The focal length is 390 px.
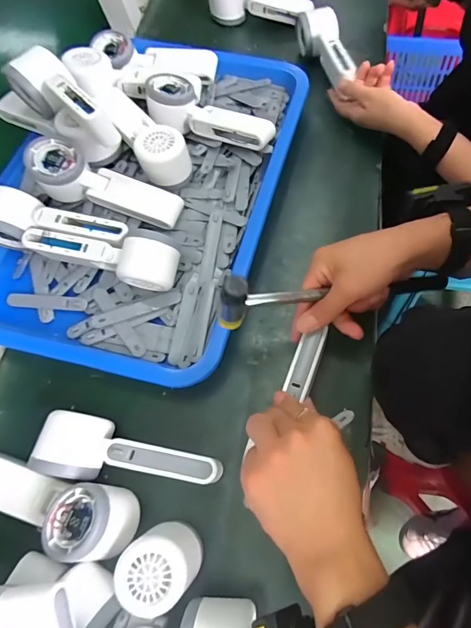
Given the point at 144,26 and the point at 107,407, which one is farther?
the point at 144,26

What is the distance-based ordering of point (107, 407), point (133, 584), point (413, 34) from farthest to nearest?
point (413, 34) > point (107, 407) > point (133, 584)

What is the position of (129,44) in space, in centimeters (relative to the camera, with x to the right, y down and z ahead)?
(-13.6, -38.3, 59.7)

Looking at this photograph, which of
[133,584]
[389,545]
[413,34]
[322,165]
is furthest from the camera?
[413,34]

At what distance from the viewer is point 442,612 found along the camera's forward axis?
0.459 metres

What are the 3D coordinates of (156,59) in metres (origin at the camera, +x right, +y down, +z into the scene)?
(-0.100, -0.364, 0.593)

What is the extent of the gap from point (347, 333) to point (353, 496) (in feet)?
0.520

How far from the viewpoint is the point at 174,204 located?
494 mm

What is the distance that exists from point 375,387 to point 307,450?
0.165 m

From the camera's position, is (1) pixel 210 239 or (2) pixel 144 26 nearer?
(1) pixel 210 239

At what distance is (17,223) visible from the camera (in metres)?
0.494

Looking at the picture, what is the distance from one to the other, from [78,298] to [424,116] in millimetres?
474

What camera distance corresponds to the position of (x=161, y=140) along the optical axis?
485mm

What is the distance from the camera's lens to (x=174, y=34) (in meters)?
0.687

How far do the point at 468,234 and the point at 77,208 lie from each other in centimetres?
45.3

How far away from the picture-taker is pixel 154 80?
531 millimetres

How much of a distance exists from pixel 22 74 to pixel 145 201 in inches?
7.05

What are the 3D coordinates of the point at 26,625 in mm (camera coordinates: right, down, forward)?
(-136, 215, 309)

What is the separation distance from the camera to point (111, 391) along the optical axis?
0.458m

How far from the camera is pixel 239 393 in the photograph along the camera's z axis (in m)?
0.430

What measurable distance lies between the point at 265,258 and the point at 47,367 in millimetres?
269

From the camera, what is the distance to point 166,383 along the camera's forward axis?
413 mm

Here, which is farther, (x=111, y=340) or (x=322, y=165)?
(x=322, y=165)
